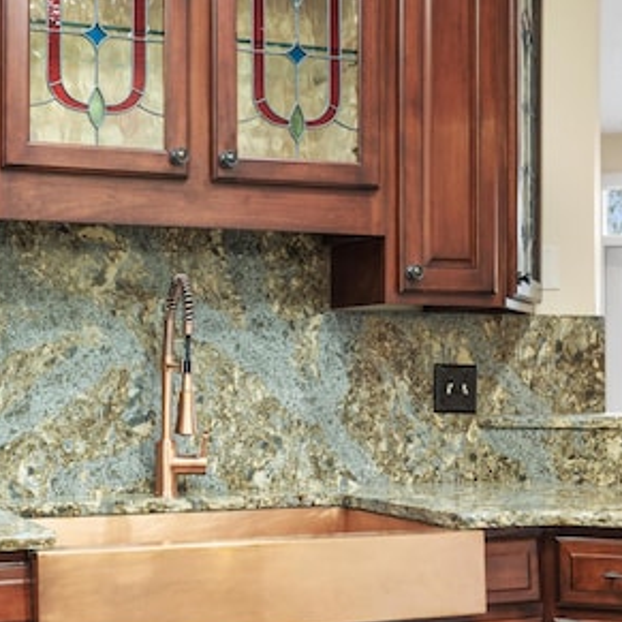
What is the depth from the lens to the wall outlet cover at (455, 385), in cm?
320.9
